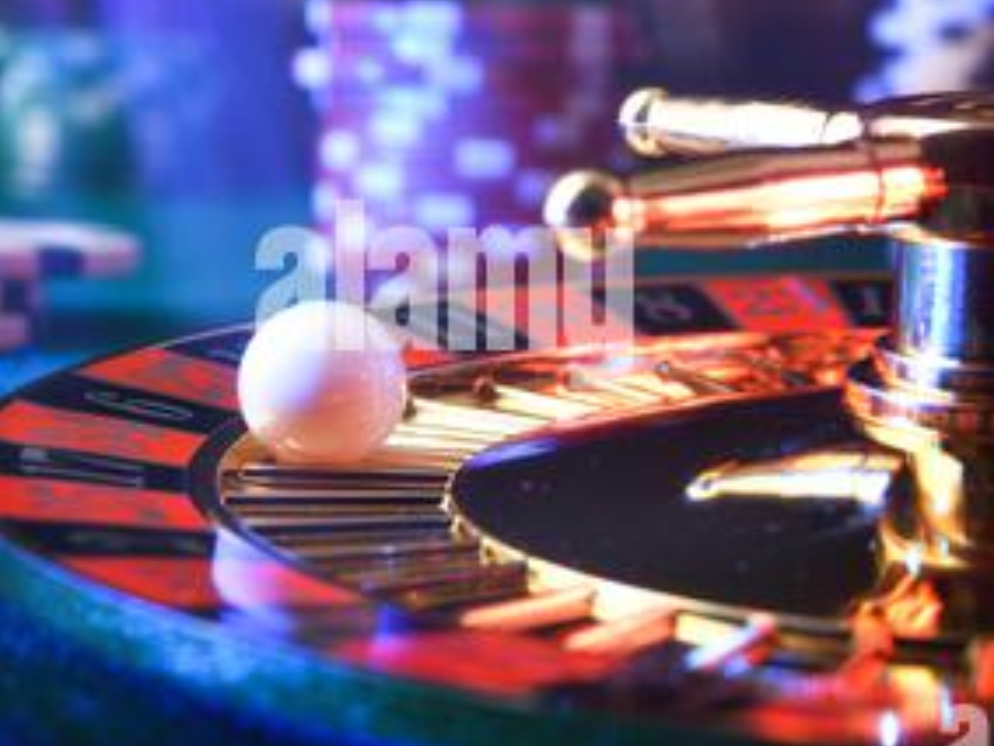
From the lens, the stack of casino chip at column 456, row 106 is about 43.7 cm away.
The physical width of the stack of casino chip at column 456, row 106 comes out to 3.6 cm.
